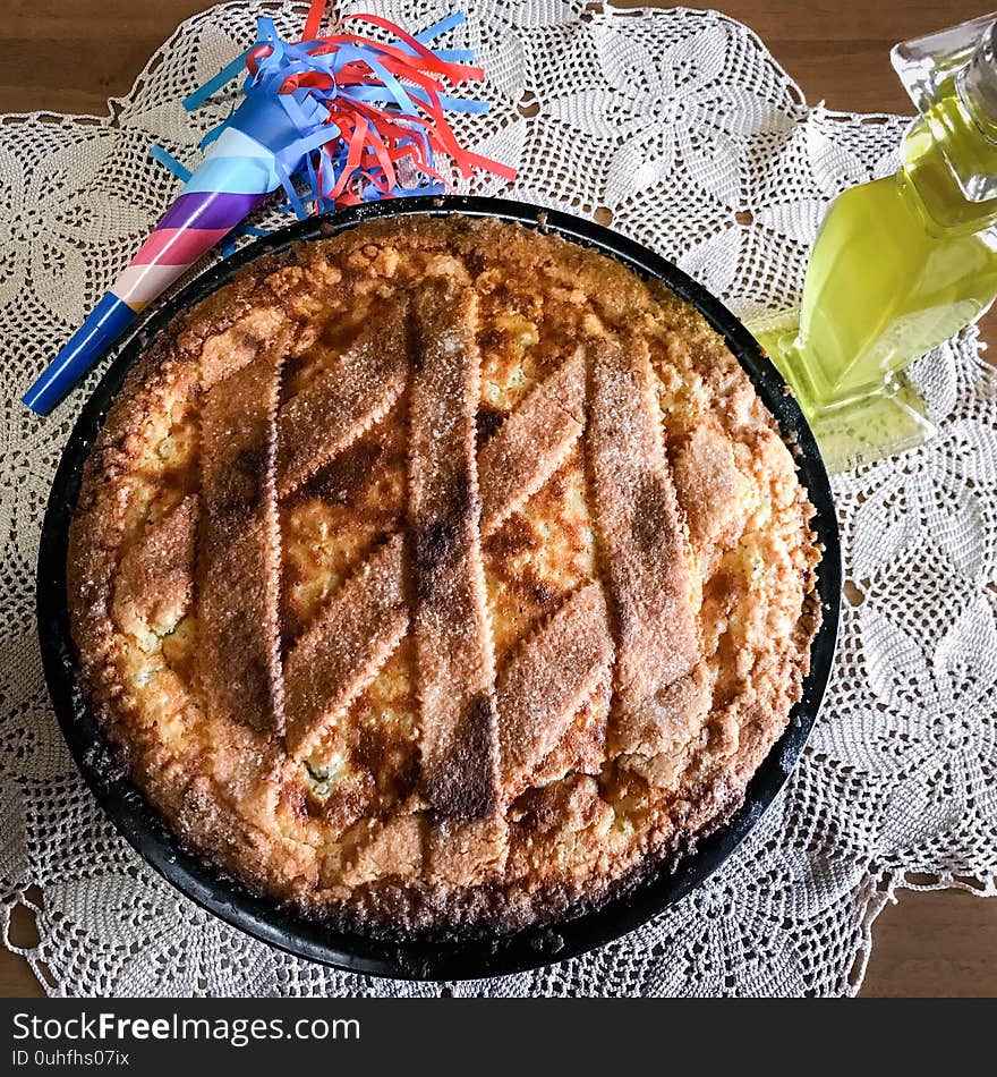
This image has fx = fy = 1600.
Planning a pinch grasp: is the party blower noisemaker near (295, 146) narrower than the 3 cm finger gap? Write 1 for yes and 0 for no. 0
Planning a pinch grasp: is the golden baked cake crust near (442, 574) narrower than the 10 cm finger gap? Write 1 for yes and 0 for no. 0
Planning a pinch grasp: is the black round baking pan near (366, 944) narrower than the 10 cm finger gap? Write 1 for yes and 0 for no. 0
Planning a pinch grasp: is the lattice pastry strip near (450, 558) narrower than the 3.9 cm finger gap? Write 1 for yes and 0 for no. 1
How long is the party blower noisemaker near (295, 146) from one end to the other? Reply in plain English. It's about 23.1 cm long.
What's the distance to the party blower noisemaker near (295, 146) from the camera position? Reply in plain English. Approximately 62.5 cm.
